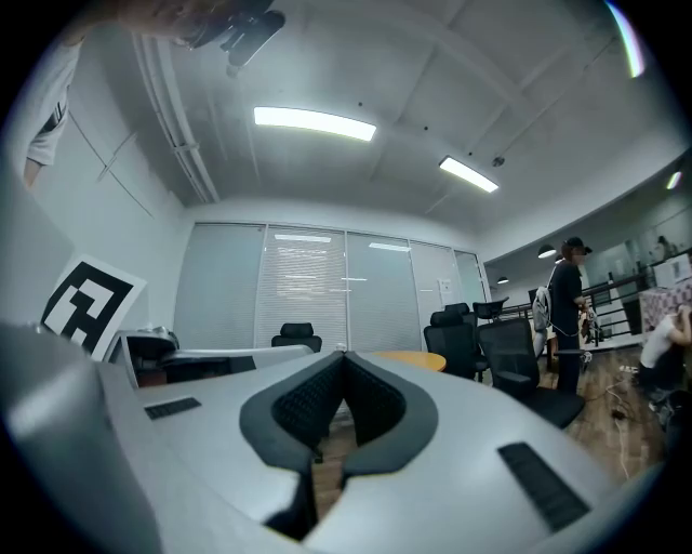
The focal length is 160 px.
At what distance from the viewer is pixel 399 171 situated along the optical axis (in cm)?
256.2

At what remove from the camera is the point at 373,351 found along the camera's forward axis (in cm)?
192.0

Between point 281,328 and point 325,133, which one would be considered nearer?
point 281,328

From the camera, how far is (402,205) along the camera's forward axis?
279.8 cm

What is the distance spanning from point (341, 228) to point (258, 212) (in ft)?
3.93

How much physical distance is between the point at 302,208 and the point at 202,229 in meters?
1.46

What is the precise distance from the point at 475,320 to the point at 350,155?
298.4 centimetres

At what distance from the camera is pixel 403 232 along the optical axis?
2.61m

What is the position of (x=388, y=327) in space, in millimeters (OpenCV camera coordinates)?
(545, 710, 2058)

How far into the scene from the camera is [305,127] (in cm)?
126.7

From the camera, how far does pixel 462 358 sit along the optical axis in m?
1.29

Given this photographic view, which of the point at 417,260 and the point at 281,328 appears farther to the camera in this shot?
the point at 417,260

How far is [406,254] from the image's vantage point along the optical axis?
247.8cm

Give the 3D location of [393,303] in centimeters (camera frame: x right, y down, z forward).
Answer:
(62.7, 41.1, 217.2)

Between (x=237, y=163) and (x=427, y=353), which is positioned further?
(x=237, y=163)

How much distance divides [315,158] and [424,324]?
3.07 meters

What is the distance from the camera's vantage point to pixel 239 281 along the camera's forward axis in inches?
68.22

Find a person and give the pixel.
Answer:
[564,315]
